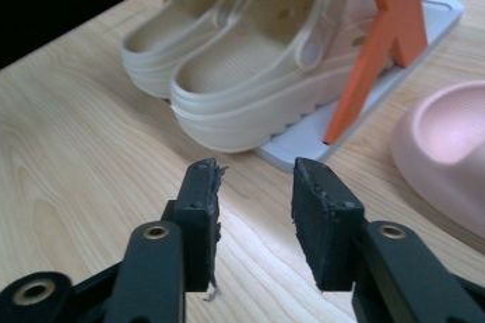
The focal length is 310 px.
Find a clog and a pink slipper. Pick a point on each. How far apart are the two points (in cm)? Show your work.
Clog: pixel (270, 70), depth ≈ 20.6 cm
Pink slipper: pixel (461, 136), depth ≈ 19.4 cm
Offset across the image ≈ 13.0 cm
Depth offset = 20.6 − 19.4 = 1.2 cm
Total distance = √(offset across the image² + depth offset²) = √(13.0² + 1.2²) = 13.1 cm
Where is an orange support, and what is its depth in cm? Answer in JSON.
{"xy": [396, 38], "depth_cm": 21.5}
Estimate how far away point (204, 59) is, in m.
0.249
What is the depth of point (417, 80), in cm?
26.3
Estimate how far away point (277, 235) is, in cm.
20.3
